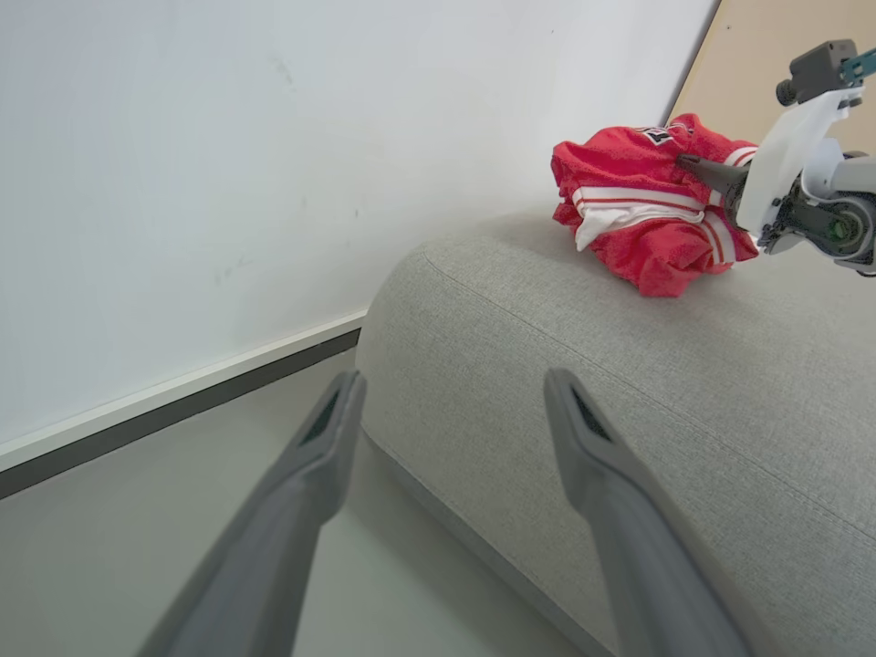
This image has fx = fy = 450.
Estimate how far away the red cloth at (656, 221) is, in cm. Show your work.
True size ≈ 15.0 cm
Endpoints: (651, 128), (660, 295)
Size in the image = √((660 − 651)² + (295 − 128)²) = 167 px
Distance = focal length × true size / size in the image = 450 × 15.0 / 167 = 40.4 cm
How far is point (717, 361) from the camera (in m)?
0.35
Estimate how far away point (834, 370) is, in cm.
36.5
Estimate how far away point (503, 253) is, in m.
0.44
